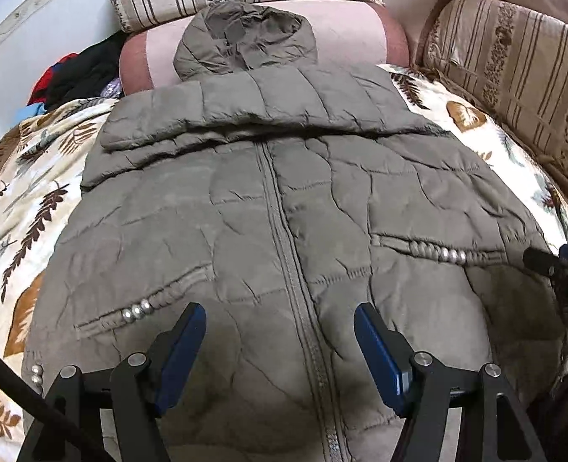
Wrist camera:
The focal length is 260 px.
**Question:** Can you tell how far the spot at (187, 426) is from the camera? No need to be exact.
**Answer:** about 0.11 meters

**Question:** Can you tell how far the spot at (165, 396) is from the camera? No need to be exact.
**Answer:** about 0.06 meters

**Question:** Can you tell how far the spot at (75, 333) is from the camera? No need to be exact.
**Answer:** about 0.15 meters

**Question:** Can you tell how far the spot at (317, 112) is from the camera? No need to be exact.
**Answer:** about 0.28 meters

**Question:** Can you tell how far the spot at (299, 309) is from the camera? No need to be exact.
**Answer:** about 0.16 meters

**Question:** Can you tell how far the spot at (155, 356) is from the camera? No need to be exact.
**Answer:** about 0.07 meters

